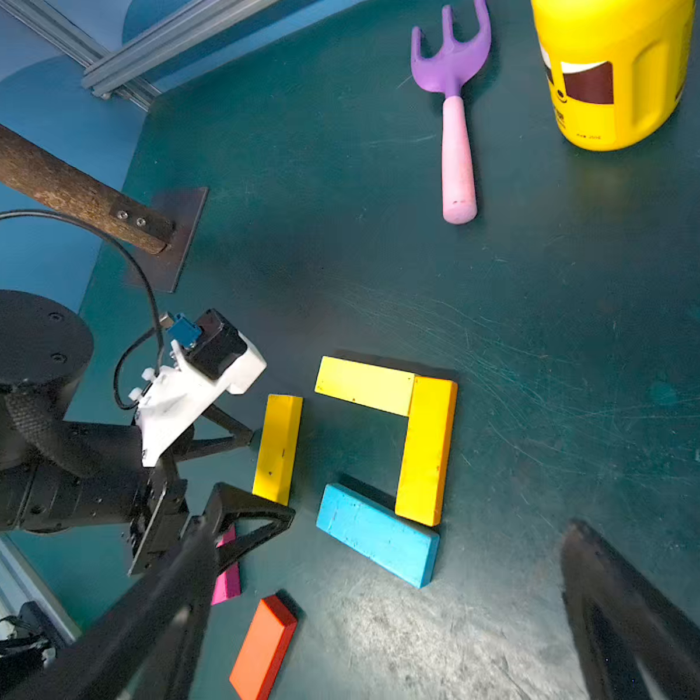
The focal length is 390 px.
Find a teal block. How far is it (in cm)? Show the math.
Position in the image: (393, 541)
Endpoints: (320, 506), (434, 563)
Size in pixels = √((434 − 320)² + (563 − 506)²) = 127 px
Physical size ≈ 9.1 cm
Depth = focal length × physical size / size in pixels = 390 × 9.1 / 127 = 27.9 cm
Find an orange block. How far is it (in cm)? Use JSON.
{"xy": [272, 623], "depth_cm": 29.3}
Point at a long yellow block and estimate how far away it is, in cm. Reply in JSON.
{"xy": [377, 387], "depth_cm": 30.1}
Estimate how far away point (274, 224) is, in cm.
44.4
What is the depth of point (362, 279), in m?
0.354
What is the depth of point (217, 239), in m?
0.499
